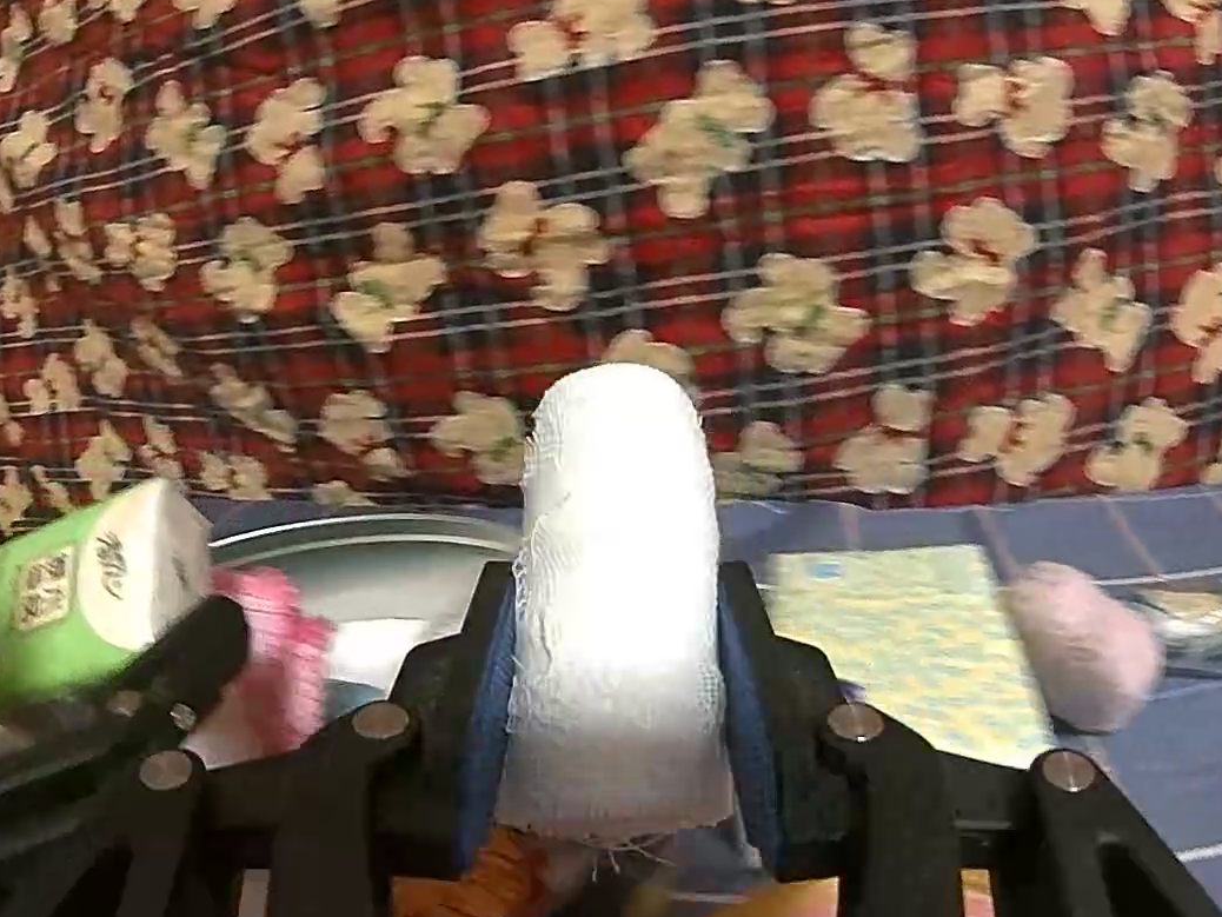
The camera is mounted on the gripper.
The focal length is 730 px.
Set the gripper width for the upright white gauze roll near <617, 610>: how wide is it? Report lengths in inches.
roughly 1.2 in
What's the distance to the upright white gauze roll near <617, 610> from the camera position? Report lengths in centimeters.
Depth: 10.3 cm.
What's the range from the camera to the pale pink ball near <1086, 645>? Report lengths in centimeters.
That's 19.2 cm.
